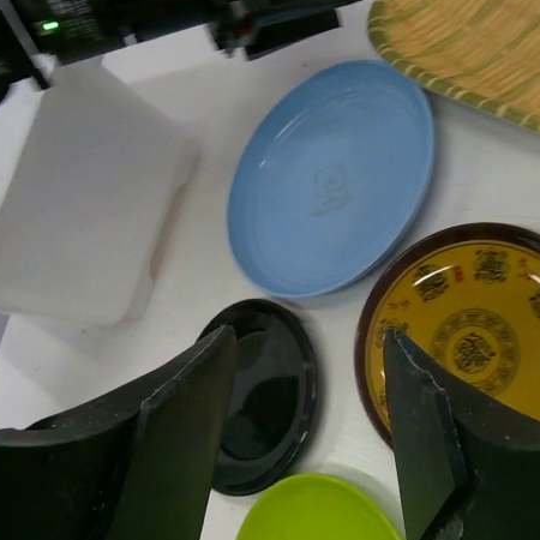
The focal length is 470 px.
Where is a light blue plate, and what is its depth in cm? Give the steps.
Position in the image: (333, 177)
Edges: (259, 287), (401, 74)
Apparent size = sqrt((401 - 259)**2 + (287 - 74)**2) = 256 px
Physical size ~ 19.4 cm
Depth = focal length * physical size / apparent size = 470 * 19.4 / 256 = 35.6 cm
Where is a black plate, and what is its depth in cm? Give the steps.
Position in the image: (271, 412)
Edges: (254, 301), (269, 485)
Apparent size = sqrt((269 - 254)**2 + (485 - 301)**2) = 185 px
Physical size ~ 14.0 cm
Depth = focal length * physical size / apparent size = 470 * 14.0 / 185 = 35.6 cm
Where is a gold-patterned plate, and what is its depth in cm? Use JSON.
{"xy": [490, 297], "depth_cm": 28.1}
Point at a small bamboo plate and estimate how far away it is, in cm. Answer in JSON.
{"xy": [533, 58], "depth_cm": 29.0}
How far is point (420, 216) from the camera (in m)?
0.33
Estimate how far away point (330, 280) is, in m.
0.35
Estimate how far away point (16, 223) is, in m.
0.38
